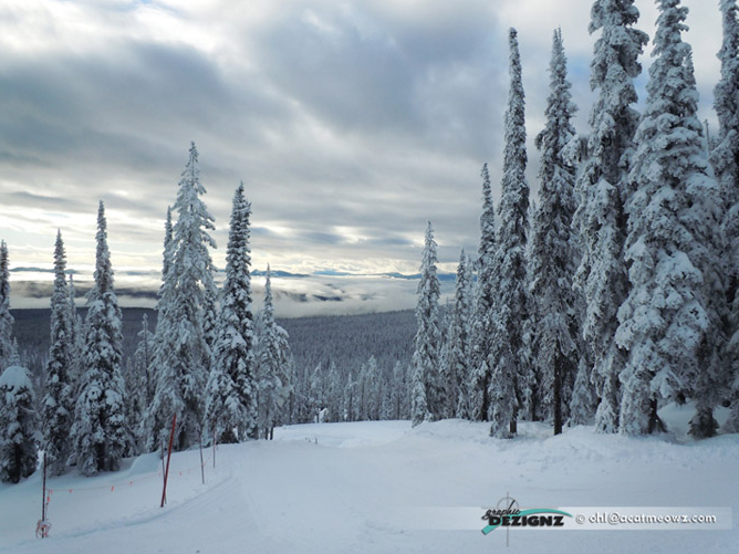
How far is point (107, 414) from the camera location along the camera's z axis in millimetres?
32332

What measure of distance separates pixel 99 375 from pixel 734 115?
1694 inches

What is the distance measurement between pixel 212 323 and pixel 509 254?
2482 centimetres

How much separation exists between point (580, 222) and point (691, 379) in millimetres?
7984

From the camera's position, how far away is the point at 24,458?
35.2 meters

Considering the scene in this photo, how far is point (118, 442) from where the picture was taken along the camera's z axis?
32.6 metres

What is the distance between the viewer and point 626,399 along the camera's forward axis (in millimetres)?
16867

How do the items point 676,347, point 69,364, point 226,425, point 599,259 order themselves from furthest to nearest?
1. point 69,364
2. point 226,425
3. point 599,259
4. point 676,347

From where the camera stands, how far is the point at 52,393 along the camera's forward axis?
34.9 m

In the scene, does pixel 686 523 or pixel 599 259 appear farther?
pixel 599 259

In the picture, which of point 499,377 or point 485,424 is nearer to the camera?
point 499,377

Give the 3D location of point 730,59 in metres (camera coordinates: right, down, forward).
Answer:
(17.96, -10.84, 21.28)

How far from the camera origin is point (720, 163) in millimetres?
21346

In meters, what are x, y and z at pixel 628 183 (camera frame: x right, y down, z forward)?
(10.68, -3.87, 17.60)

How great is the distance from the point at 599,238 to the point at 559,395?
905 cm

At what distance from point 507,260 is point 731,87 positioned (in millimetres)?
13526

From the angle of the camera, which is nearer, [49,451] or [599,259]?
[599,259]

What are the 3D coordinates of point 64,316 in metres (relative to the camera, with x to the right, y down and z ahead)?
(-26.17, 3.42, 36.61)

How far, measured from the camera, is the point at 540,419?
34723 mm

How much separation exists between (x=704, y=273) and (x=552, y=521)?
1267cm

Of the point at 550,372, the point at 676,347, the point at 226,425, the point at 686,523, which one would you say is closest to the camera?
the point at 686,523

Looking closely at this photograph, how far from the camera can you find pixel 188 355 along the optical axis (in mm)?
29365

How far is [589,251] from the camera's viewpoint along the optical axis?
19.8 m
